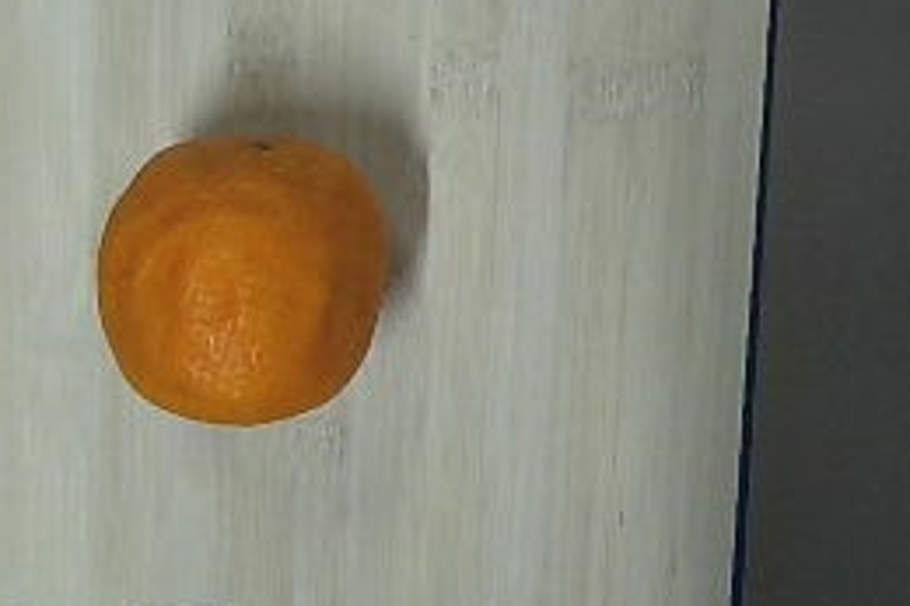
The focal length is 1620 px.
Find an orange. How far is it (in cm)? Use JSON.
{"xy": [246, 246], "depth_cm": 40.0}
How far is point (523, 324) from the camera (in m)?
0.470
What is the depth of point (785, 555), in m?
0.488
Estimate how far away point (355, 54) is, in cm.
45.9
